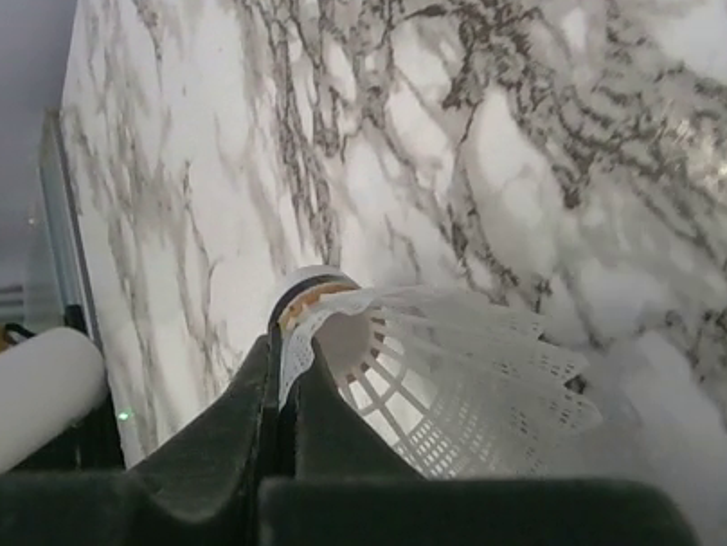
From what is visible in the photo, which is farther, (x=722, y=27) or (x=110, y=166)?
(x=110, y=166)

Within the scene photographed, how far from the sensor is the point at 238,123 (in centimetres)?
26.4

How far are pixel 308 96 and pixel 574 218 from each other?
110 millimetres

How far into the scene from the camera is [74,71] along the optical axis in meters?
0.516

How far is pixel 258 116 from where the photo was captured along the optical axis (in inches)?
9.82

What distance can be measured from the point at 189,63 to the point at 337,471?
0.859 ft

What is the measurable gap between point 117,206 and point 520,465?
34.1 cm

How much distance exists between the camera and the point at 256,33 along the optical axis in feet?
0.810

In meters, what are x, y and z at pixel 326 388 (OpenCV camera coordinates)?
(-0.006, 0.018, 0.111)

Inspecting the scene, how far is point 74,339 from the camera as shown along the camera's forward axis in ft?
1.668

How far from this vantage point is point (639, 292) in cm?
12.5

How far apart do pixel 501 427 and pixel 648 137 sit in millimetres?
68

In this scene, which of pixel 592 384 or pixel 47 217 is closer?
pixel 592 384

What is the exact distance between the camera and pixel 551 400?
143 millimetres

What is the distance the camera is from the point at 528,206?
14.5cm

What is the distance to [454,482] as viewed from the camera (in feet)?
0.114

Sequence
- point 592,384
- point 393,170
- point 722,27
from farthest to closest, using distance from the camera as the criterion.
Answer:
1. point 393,170
2. point 592,384
3. point 722,27

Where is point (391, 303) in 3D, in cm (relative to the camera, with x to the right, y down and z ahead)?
(0.6, 0.7, 16.8)

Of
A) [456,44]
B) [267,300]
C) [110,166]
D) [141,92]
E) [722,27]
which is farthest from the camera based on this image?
[110,166]

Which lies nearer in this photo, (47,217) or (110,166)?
(110,166)

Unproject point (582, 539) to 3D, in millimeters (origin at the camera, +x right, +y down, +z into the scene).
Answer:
(10, 12, 33)

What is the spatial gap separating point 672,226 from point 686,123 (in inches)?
0.66
